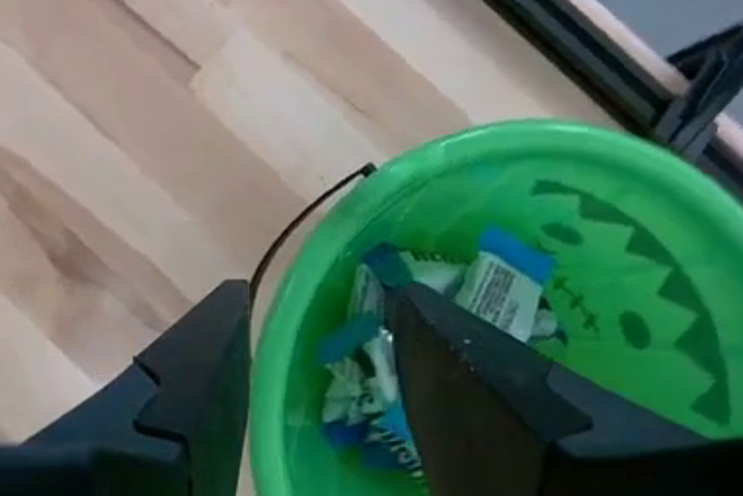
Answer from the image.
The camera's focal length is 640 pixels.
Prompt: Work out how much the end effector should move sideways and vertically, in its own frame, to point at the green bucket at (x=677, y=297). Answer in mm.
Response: right by 126 mm; down by 48 mm

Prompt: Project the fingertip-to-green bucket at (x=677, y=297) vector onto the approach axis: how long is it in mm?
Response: approximately 96 mm

